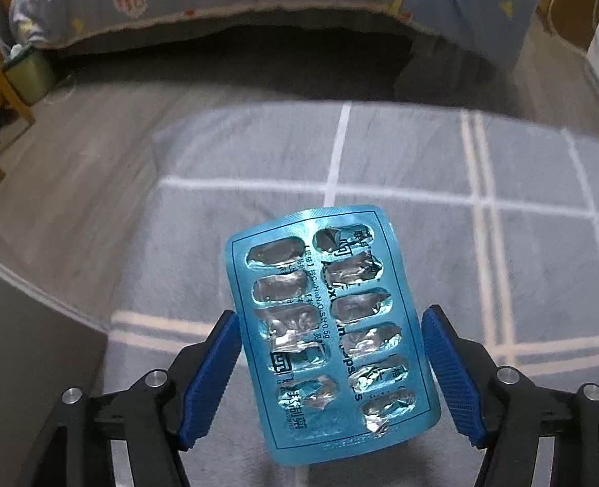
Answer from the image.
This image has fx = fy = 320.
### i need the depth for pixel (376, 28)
About 20.4 in.

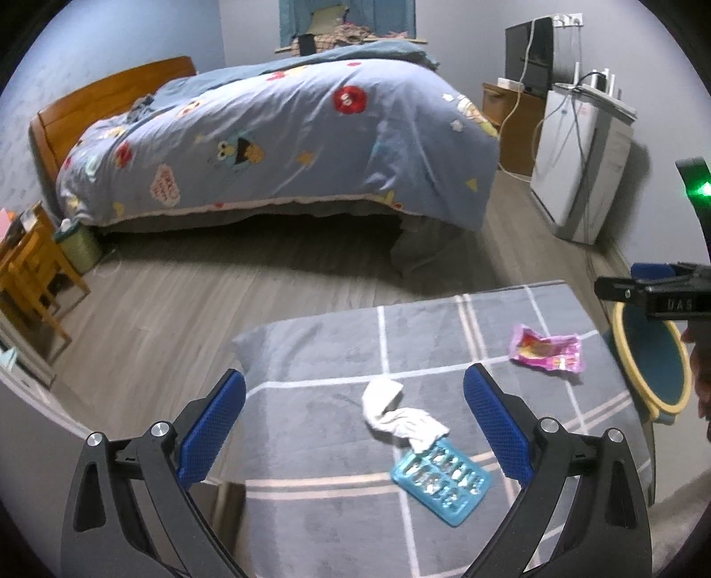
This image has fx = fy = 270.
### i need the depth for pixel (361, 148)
About 22.0 in.

